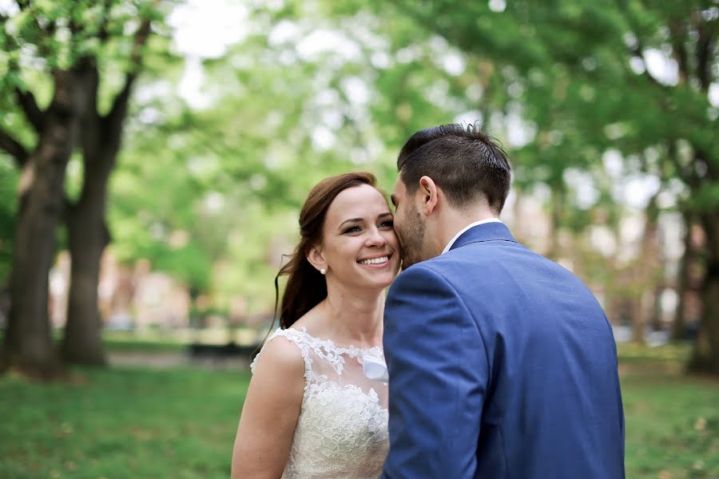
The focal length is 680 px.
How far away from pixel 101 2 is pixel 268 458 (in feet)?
14.8

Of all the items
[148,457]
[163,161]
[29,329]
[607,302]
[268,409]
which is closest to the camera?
[268,409]

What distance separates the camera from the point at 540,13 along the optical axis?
14094 mm

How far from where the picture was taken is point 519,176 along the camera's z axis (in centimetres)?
1728

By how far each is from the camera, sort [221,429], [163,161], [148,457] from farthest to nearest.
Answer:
[163,161] > [221,429] > [148,457]

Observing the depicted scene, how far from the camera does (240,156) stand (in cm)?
1945

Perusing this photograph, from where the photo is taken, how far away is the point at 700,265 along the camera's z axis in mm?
21047

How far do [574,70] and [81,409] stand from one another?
11.9m

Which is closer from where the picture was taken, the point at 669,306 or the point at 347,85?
the point at 347,85

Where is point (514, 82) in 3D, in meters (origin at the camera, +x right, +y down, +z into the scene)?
(4.25, -4.31, 18.67)

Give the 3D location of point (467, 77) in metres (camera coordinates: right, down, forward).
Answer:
(3.32, -4.99, 20.86)

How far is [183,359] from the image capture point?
23.3m

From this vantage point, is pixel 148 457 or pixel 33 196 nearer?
pixel 148 457

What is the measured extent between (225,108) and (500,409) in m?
19.3

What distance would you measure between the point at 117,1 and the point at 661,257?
120 feet

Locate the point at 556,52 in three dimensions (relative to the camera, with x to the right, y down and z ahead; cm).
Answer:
(428, -407, 1478)

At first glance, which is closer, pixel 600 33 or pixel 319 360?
pixel 319 360

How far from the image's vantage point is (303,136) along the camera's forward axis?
22375 millimetres

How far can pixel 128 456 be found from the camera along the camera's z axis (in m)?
8.18

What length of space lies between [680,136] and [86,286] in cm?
1399

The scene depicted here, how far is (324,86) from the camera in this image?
73.2 ft

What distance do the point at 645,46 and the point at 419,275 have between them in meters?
15.7

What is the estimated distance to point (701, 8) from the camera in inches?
500
